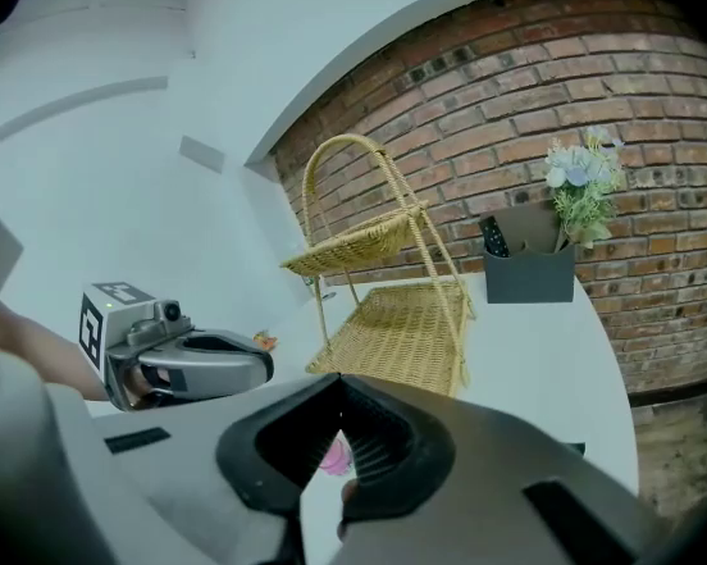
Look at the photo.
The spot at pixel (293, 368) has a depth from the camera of 394 millimetres.
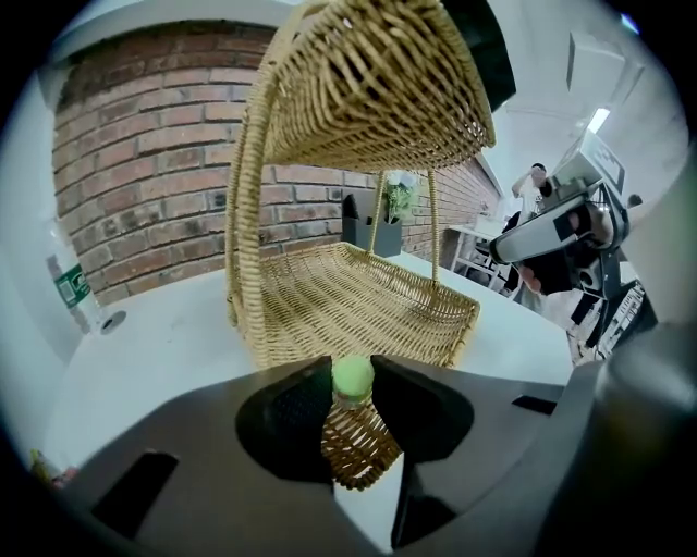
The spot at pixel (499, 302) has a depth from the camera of 265 millimetres.
